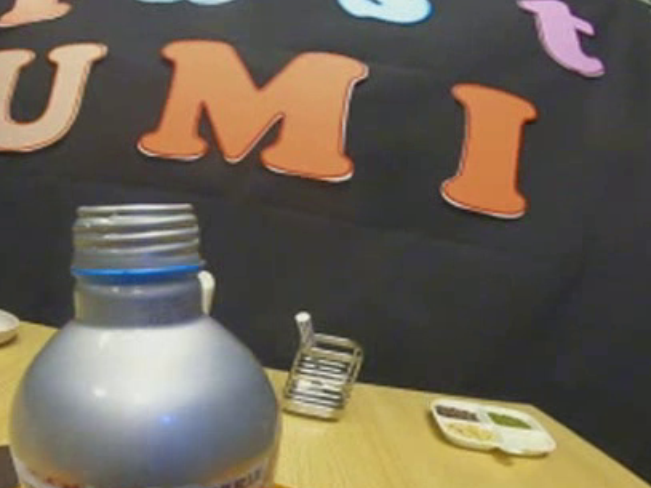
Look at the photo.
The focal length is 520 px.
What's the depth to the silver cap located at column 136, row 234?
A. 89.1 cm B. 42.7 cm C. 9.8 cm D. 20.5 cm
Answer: C.
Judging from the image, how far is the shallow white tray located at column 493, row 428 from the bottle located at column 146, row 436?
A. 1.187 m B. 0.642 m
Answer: B.
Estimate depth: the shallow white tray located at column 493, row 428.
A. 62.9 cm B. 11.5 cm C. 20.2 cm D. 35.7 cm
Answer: A.
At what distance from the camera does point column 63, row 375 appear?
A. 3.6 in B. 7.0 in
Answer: A.
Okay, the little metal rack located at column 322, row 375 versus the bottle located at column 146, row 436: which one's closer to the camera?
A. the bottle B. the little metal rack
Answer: A.
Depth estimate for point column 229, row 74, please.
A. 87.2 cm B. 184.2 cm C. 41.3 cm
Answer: A.
